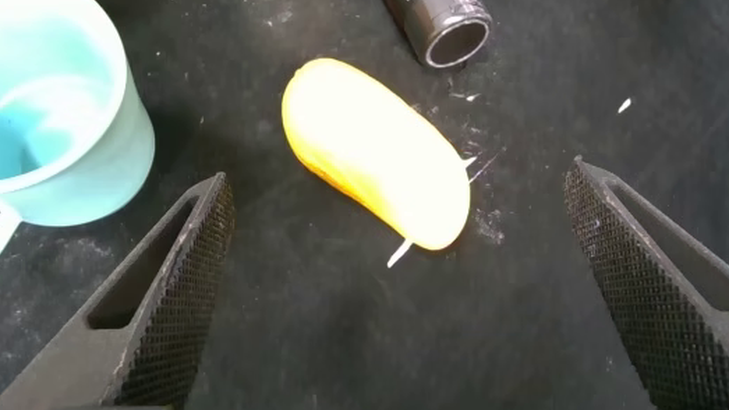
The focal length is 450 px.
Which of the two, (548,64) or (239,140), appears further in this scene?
(548,64)

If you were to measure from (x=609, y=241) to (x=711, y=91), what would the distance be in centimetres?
36.1

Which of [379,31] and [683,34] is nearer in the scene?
[379,31]

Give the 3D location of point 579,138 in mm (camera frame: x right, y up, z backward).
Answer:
(151, 47, -315)

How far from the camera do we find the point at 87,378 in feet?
0.208

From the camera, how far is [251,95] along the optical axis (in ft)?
0.846

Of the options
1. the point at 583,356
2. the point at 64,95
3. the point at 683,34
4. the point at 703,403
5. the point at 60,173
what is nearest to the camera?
the point at 703,403

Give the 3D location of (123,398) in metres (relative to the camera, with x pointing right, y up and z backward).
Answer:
(-0.034, -0.027, -0.064)

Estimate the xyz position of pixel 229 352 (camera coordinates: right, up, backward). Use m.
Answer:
(-0.068, -0.073, -0.225)

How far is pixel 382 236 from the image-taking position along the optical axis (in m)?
0.260

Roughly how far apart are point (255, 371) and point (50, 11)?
0.584 feet

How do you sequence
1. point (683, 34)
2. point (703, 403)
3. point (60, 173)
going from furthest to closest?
point (683, 34) → point (60, 173) → point (703, 403)

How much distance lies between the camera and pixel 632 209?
0.314 ft

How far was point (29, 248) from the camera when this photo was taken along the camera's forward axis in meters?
0.212

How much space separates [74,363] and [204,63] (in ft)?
0.725

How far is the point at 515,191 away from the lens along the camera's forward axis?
0.952ft

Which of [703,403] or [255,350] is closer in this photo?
[703,403]

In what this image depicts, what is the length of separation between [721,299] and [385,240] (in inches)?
7.42

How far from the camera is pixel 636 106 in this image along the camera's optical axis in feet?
1.105

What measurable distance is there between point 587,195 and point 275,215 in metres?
0.174

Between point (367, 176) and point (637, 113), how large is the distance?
238 millimetres

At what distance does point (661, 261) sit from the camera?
0.083m

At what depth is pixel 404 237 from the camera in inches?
10.38
